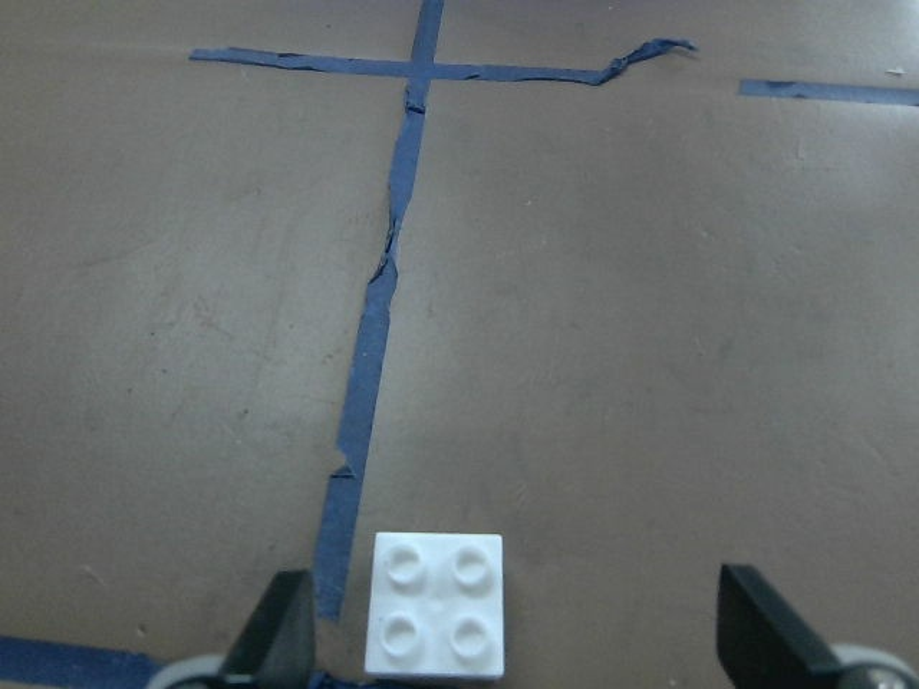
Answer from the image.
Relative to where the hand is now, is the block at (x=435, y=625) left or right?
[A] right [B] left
[B] left
